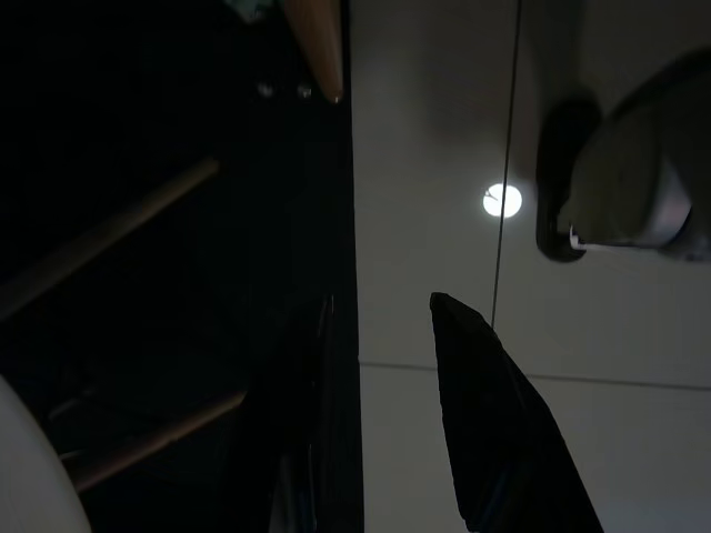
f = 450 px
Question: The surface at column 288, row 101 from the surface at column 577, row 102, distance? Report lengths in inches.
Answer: About 14.0 inches

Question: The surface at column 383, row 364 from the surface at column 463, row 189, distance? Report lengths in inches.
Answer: About 11.2 inches

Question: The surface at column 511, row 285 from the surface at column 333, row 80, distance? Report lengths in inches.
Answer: About 13.7 inches

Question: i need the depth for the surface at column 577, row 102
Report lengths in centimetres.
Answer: About 52.6 centimetres

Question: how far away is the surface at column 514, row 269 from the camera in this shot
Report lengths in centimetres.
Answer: About 60.2 centimetres

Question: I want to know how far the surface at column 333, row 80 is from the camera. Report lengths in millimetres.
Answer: About 487 millimetres

